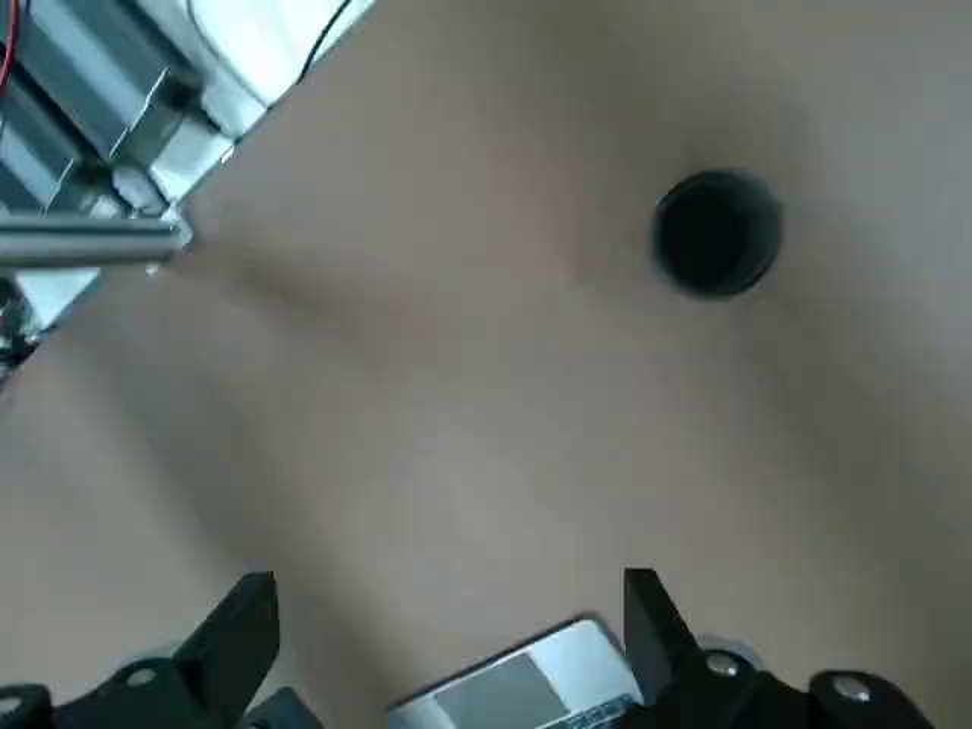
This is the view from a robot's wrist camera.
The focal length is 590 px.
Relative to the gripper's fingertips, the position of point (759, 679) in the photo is lower.
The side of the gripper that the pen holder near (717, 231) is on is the right.
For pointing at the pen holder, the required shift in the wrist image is up.
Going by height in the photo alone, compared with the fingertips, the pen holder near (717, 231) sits higher.
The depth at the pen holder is 48 centimeters.
